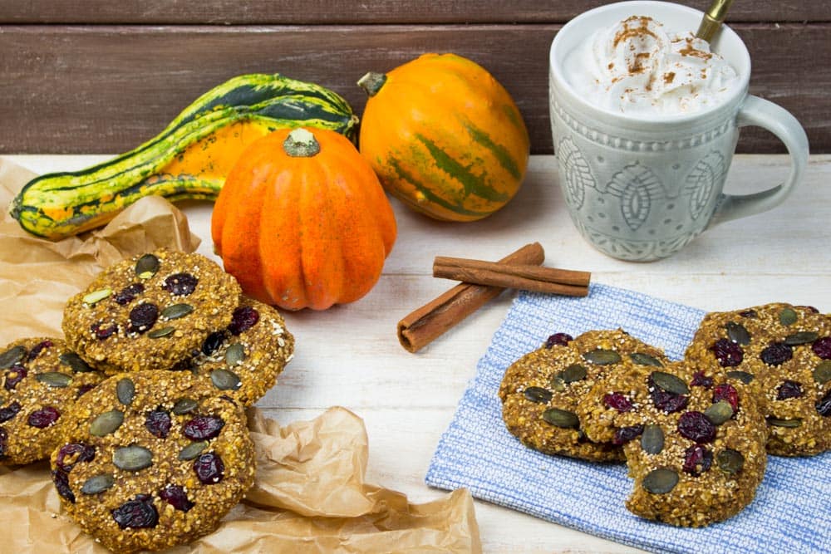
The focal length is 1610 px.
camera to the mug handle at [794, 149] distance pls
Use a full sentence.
The distance from the camera to the mug handle at [794, 149] comes out to 74.4 cm.

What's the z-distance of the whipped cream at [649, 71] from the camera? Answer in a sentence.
The photo places the whipped cream at [649, 71] at a depth of 73.5 cm.

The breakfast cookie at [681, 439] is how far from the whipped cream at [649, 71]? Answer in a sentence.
distance from the whipped cream at [649, 71] to the breakfast cookie at [681, 439] is roughly 17.3 cm

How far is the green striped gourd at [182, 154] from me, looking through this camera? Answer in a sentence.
The distance from the camera to the green striped gourd at [182, 154] is 82.4 cm.

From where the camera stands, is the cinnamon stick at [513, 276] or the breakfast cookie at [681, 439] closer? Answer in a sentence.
Between the breakfast cookie at [681, 439] and the cinnamon stick at [513, 276], the nearer to the camera turns out to be the breakfast cookie.

